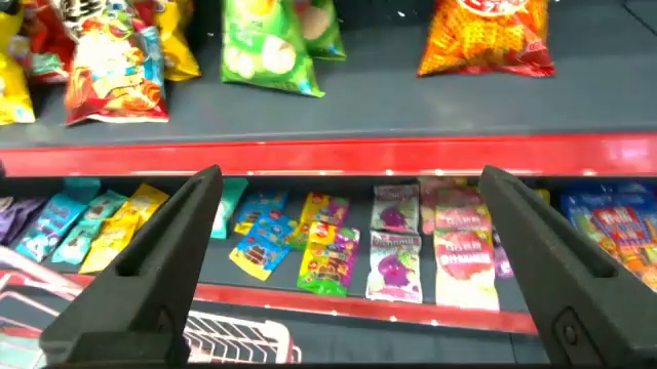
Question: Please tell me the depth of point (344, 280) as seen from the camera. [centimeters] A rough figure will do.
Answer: 68 centimeters

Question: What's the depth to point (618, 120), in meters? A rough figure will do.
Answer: 0.32 meters

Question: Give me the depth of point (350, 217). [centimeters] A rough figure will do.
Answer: 79 centimeters

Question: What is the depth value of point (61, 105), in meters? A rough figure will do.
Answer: 0.54 meters

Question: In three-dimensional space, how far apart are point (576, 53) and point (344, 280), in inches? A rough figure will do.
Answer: 20 inches

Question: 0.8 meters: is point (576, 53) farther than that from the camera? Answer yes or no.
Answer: no

